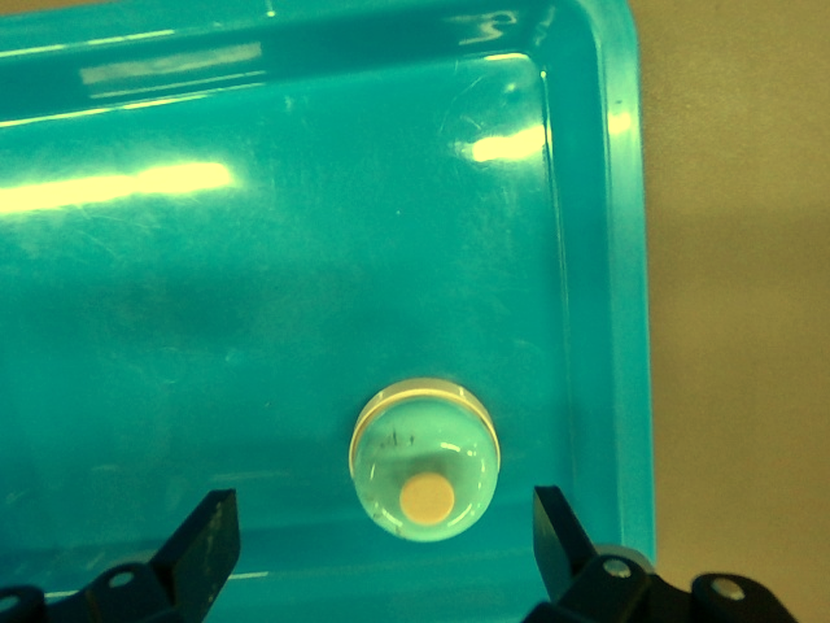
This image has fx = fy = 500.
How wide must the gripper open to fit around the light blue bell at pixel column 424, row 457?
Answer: 2.4in.
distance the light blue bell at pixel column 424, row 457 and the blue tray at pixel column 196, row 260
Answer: 4.9in.
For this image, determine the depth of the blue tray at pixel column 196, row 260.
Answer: 8.3in.
